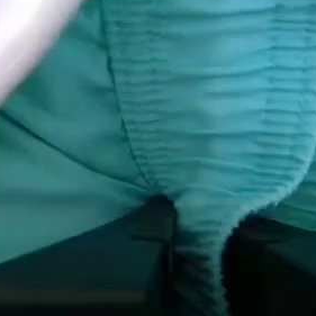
Q: How much distance lies between the surface at (x=95, y=132) and the surface at (x=277, y=83), point to point (meters)? Round it.
A: 0.04 m.
Q: At what distance from the camera does the surface at (x=83, y=101) appear (meters)? Round it.
A: 0.08 m.
Q: Report the point-to-point distance between the surface at (x=294, y=153) and the surface at (x=5, y=206). (in meters) Round it.
A: 0.07 m.
